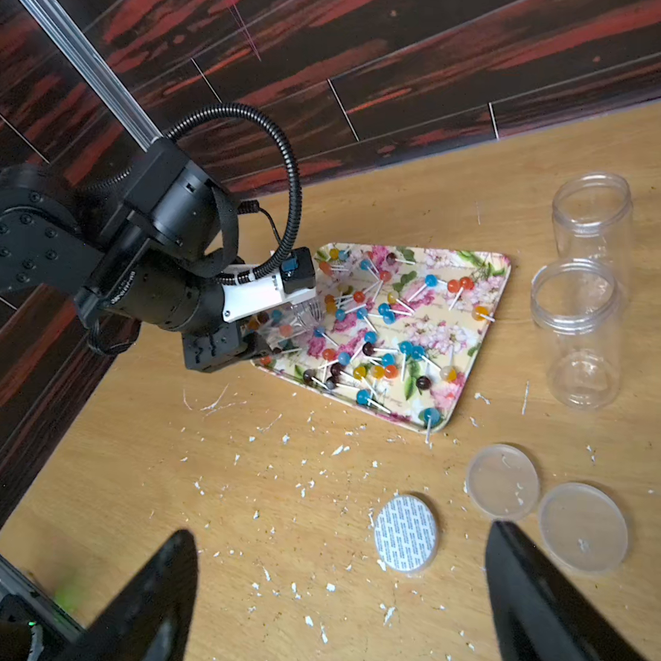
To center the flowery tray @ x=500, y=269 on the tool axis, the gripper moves 0.181 metres to the right and 0.070 metres down.
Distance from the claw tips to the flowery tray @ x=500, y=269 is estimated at 0.415 metres.
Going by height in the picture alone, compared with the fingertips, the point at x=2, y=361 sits higher.
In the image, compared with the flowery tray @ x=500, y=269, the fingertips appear lower.
